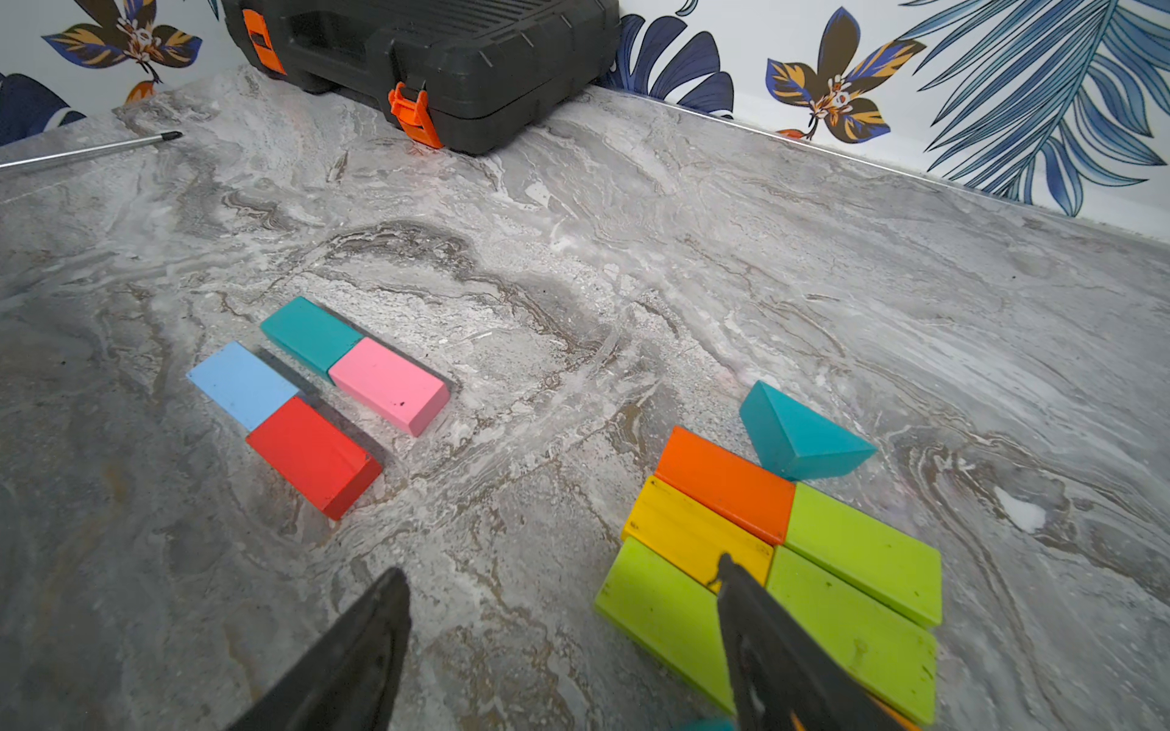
Input: Do you know how wide the teal block @ <302, 328> is (meters)?
Output: 0.031 m or so.
Input: What's the range from the camera to the plain wood block @ <733, 485> (meters)?
Output: Looks like 0.192 m.
Input: What gripper opening do I need for the blue block @ <806, 448> (meters)?
Output: Roughly 0.034 m.
